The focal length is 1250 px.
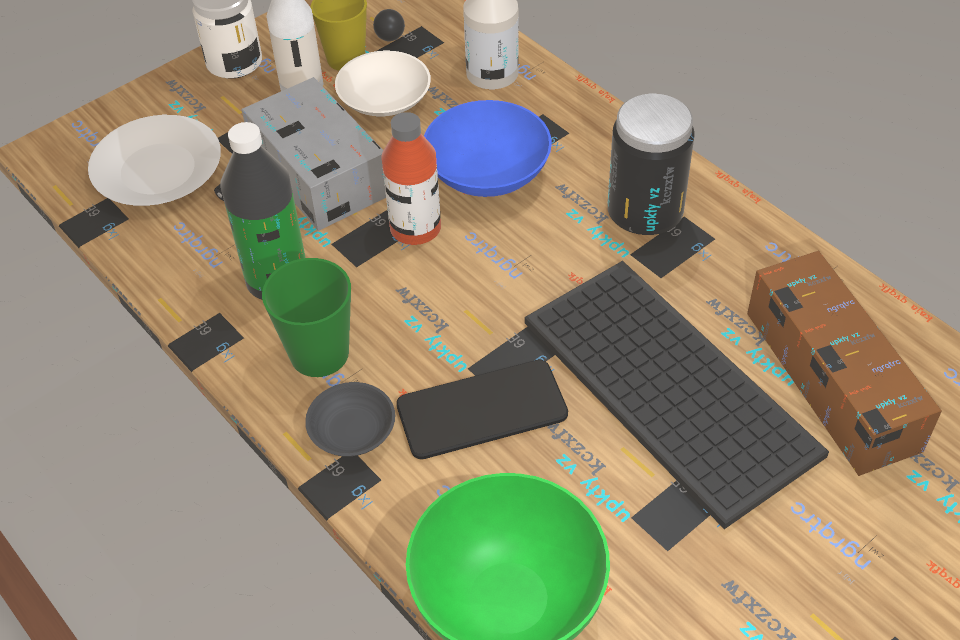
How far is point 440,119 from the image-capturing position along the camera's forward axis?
1435 millimetres

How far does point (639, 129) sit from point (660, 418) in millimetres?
298

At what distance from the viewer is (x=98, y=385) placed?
2.060 meters

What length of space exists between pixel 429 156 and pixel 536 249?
0.527 ft

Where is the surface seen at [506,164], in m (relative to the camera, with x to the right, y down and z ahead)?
(0.030, -0.179, 1.440)

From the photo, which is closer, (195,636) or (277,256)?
(277,256)

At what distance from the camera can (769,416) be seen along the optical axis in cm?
119.2

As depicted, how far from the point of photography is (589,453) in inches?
46.91

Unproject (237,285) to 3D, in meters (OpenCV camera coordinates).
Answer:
(-0.259, -0.037, 1.339)

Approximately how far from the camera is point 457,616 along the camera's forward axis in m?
1.079

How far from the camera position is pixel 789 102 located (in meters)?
2.455

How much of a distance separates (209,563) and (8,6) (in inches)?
58.96

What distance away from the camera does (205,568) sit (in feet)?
6.038

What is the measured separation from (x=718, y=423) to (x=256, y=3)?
1845 millimetres

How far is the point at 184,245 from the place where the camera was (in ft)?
4.523

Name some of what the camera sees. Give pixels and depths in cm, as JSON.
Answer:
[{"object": "cup", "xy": [341, 29], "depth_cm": 150.1}]

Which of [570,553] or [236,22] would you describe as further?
[236,22]

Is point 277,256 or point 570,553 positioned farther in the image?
point 277,256
